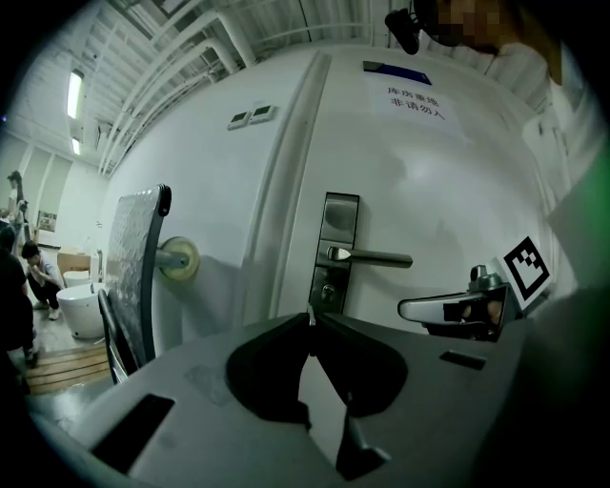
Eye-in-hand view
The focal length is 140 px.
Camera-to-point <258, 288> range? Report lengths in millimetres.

302

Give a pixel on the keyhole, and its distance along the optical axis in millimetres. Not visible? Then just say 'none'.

<328, 294>, 257 millimetres

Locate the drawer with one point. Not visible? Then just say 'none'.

none

